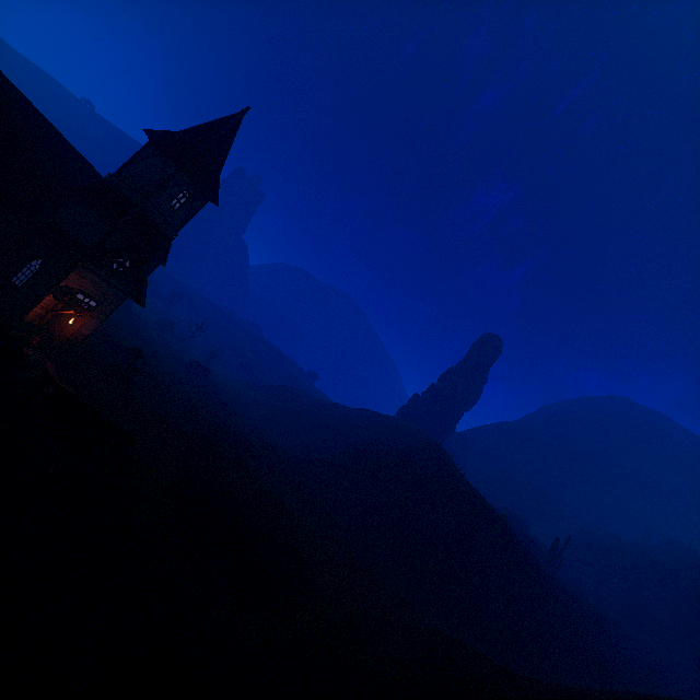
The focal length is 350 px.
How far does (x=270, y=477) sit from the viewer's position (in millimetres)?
29500

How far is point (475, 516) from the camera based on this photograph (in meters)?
32.9

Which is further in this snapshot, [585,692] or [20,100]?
[20,100]

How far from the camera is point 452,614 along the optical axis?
2531 cm

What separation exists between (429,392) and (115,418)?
206 feet

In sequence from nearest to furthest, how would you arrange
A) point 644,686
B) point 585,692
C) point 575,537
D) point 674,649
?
point 585,692
point 644,686
point 674,649
point 575,537

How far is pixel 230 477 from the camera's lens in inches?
882

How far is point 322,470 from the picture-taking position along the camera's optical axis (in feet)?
123

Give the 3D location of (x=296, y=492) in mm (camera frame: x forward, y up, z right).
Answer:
(30875, -12591, -4679)

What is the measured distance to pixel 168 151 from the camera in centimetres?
2127

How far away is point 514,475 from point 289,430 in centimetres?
5054

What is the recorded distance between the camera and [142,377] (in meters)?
29.0

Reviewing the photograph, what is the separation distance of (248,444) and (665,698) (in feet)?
106

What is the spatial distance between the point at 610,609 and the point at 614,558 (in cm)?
1023

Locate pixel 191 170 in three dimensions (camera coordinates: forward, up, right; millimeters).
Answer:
(21547, 11076, -9730)

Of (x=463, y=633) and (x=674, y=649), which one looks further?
(x=674, y=649)

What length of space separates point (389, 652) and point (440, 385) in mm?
59774

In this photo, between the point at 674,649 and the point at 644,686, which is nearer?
the point at 644,686

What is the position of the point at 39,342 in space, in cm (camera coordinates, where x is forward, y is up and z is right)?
(1897, 39, -1681)

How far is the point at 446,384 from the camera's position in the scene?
239 feet

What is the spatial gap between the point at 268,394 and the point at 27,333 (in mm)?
47403

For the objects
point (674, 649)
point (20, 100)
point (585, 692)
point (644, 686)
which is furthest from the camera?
point (674, 649)

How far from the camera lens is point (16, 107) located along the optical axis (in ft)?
63.8
